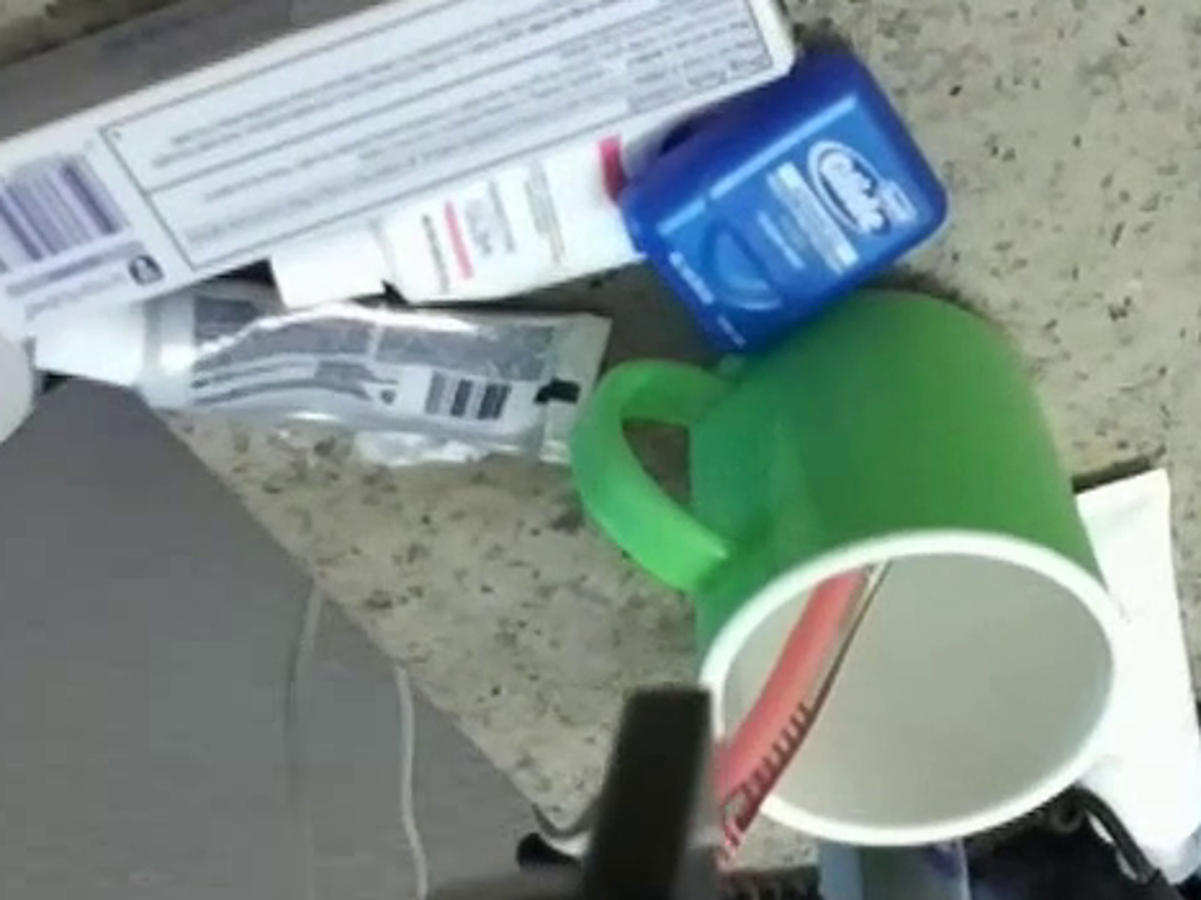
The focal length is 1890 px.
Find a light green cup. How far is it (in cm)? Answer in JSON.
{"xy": [865, 430], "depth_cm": 32.1}
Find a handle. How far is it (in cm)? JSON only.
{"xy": [659, 392], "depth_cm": 34.2}
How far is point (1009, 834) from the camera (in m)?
0.472
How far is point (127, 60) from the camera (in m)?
0.305
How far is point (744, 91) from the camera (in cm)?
31.1
